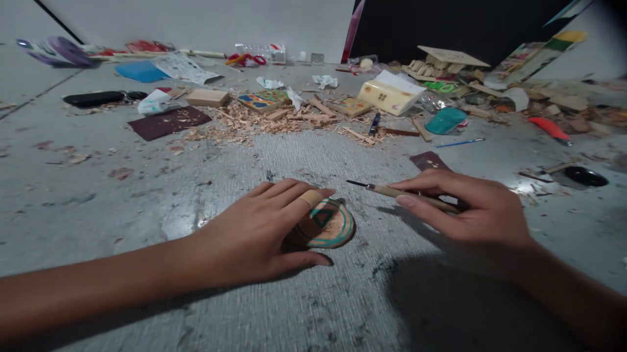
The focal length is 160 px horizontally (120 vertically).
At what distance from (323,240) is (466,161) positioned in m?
0.37

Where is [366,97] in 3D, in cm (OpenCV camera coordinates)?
(12.3, -27.4, 42.8)

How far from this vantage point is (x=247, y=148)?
28.8cm

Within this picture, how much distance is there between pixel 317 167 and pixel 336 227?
131mm

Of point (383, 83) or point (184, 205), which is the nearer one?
point (184, 205)

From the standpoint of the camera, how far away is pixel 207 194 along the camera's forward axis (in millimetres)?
222

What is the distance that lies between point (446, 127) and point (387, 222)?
0.34 m

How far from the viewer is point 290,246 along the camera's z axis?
0.19 metres

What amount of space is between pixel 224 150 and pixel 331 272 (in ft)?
0.95

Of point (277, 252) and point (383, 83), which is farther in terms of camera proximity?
point (383, 83)

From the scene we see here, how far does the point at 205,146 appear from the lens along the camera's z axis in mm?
278

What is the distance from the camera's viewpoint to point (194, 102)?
0.34 m

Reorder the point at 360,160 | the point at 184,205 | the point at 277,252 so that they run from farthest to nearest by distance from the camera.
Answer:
the point at 360,160 > the point at 184,205 > the point at 277,252

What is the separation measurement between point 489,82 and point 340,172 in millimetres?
1021

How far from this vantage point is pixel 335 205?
214 mm

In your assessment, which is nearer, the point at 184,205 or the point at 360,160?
the point at 184,205

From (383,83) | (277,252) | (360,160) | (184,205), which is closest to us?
(277,252)

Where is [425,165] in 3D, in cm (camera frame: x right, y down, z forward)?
(20.0, -2.2, 30.6)

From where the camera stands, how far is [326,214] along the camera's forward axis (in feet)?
0.67

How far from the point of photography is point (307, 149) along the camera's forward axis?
0.994 ft

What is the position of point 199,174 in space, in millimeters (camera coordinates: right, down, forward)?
(-184, 2, 240)

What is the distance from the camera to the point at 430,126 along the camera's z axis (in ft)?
1.32

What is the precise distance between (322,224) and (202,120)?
351 millimetres
